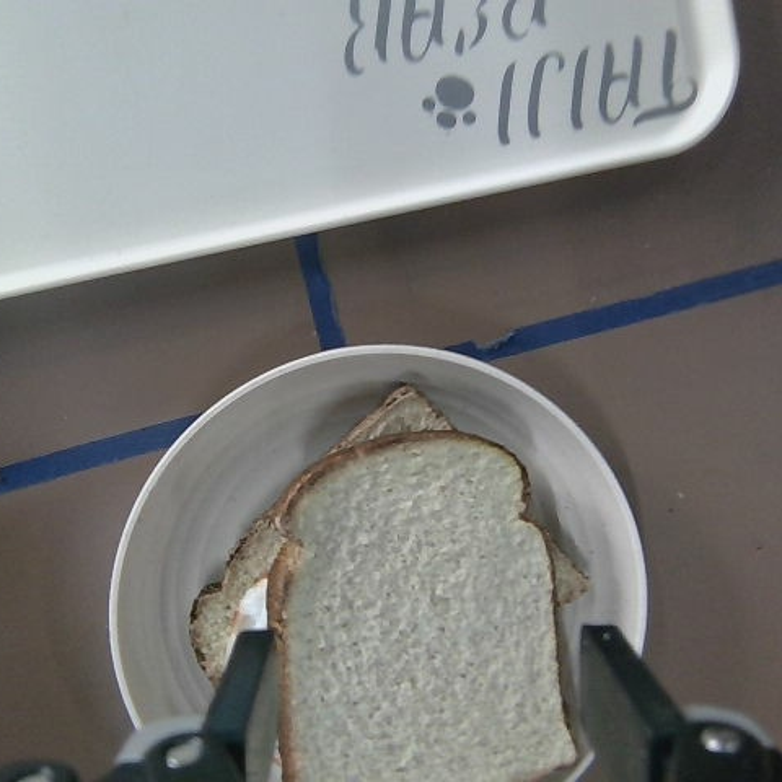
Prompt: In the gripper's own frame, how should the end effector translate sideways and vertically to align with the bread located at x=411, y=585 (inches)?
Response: right by 0.1 inches, down by 0.8 inches

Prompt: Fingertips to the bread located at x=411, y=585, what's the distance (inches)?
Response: 4.1 inches

